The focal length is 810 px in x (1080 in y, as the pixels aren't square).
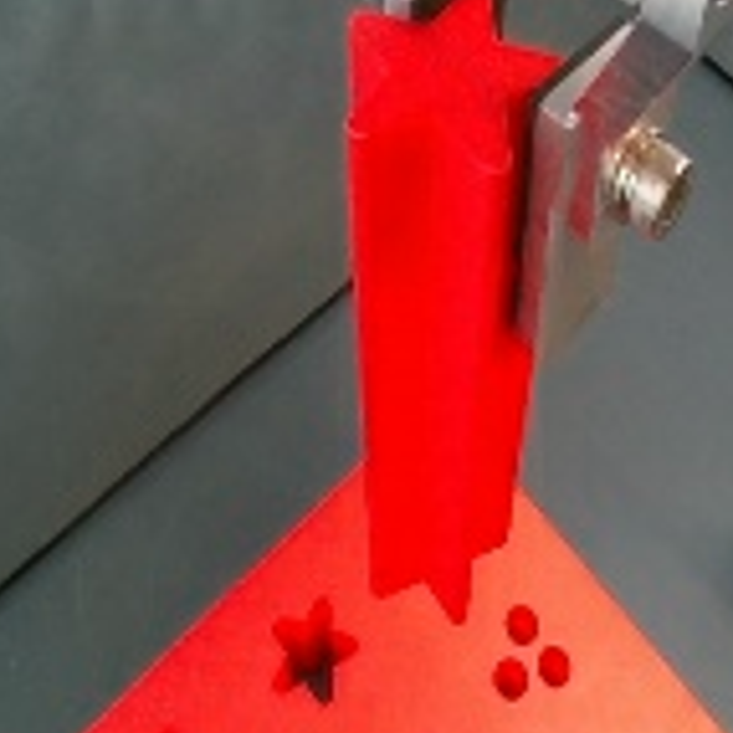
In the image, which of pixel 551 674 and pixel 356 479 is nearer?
pixel 551 674

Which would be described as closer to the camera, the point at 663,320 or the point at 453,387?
the point at 453,387

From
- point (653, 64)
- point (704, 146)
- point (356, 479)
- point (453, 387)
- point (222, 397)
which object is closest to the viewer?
point (653, 64)

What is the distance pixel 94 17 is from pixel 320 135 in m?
0.129

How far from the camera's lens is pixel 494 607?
1.176ft

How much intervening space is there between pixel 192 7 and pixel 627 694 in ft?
1.134

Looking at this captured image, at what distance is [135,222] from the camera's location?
0.442 metres

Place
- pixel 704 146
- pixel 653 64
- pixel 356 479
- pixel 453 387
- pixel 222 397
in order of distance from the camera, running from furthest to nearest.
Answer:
pixel 704 146, pixel 222 397, pixel 356 479, pixel 453 387, pixel 653 64

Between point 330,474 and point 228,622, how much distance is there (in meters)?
0.107

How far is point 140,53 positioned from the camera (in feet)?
1.439

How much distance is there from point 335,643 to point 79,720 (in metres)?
0.133

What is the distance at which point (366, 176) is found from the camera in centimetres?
12.5

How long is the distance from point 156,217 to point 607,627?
0.282 m

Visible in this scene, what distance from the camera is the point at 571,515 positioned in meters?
0.434

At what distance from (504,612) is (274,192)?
0.754 ft

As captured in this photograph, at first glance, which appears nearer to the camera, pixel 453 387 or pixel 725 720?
pixel 453 387

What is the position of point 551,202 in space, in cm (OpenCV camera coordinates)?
(2.8, -1.8, 11.9)

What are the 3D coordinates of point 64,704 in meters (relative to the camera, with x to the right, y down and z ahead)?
(-0.146, 0.123, 0.398)

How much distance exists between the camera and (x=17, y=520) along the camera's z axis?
1.388 ft

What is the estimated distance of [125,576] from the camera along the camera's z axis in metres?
0.428

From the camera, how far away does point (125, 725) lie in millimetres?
343

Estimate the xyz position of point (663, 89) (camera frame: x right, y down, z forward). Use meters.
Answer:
(0.042, -0.029, 0.110)

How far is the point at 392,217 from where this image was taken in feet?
0.426
